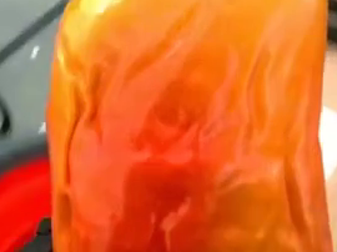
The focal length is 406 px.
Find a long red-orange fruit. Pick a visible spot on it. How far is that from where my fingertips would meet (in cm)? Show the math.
Where the fingertips would meet: at (164, 242), depth ≈ 11.0 cm
Long red-orange fruit: at (192, 167), depth ≈ 6.5 cm
Forward = object depth − fingertip depth = 6.5 − 11.0 = -4.5 cm
Right of the fingertips ≈ 0.0 cm
Down from the fingertips ≈ -2.0 cm
Total distance = √(forward² + right² + down²) = √((-4.5)² + 0.0² + (-2.0)²) = 4.9 cm
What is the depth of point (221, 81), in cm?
6.5
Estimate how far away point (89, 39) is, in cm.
6.8
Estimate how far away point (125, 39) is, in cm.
6.6
